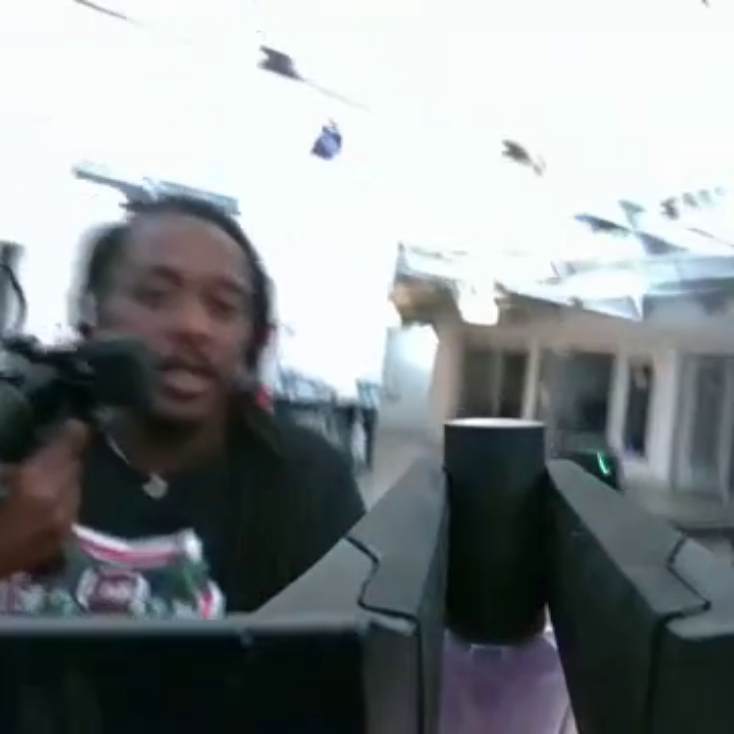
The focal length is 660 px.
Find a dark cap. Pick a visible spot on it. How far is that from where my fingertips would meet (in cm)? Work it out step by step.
Where the fingertips would meet: pixel (483, 484), depth ≈ 10.9 cm
Dark cap: pixel (492, 533), depth ≈ 9.6 cm
Forward = object depth − fingertip depth = 9.6 − 10.9 = -1.3 cm
Right of the fingertips ≈ 0.0 cm
Down from the fingertips ≈ 0.5 cm
Total distance = √(forward² + right² + down²) = √((-1.3)² + 0.0² + 0.5²) = 1.4 cm
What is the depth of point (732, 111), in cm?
339.5
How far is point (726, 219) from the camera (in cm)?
414.4
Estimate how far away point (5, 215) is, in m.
2.404
